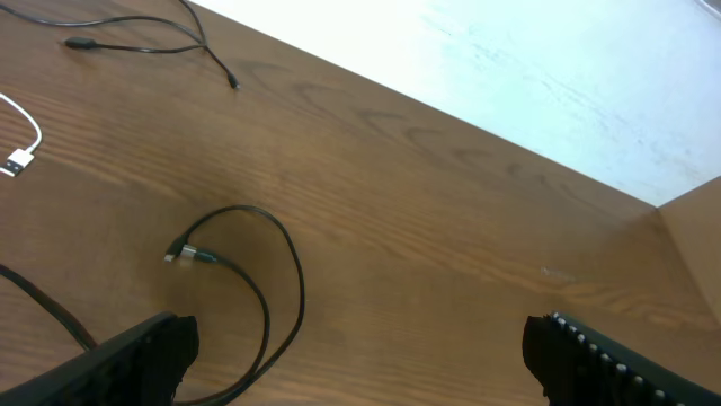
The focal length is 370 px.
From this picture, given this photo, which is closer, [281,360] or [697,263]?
[281,360]

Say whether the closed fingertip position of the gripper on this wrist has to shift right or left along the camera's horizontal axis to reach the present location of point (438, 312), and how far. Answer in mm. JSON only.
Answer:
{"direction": "right", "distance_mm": 99}

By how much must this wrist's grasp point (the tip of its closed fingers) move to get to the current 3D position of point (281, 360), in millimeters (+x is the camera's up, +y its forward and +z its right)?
(-119, 262, -79)

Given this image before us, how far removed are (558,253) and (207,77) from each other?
64.4cm

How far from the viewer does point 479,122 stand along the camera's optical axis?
29.30 inches

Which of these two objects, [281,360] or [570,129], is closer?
[281,360]

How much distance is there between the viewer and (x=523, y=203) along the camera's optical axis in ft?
2.261

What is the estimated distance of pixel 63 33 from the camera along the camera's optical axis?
43.4cm

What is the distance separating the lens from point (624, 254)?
765mm

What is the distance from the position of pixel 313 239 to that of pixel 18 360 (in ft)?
0.895

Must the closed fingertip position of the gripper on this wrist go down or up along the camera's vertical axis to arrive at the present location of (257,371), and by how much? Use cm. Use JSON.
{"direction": "down", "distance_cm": 12.4}

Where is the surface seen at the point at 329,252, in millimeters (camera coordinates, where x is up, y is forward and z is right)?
(-58, 445, -40)

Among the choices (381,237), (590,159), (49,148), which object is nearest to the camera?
(49,148)

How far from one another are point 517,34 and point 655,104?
339 millimetres

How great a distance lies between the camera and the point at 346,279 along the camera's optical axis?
0.436m

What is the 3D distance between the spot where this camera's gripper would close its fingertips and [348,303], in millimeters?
336

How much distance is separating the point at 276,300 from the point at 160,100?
0.934ft

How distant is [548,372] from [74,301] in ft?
1.201

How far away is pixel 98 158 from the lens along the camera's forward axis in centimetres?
37.7

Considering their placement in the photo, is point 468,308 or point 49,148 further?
point 468,308

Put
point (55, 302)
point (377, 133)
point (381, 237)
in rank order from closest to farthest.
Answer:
point (55, 302) < point (381, 237) < point (377, 133)

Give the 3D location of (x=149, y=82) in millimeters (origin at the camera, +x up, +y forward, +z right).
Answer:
(151, 454, -267)

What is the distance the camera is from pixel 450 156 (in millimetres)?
659

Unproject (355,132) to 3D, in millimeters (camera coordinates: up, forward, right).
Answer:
(112, 578, -12)

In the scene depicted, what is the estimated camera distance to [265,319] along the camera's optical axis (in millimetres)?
370

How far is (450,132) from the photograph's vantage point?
2.289ft

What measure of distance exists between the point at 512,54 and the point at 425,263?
1.305 feet
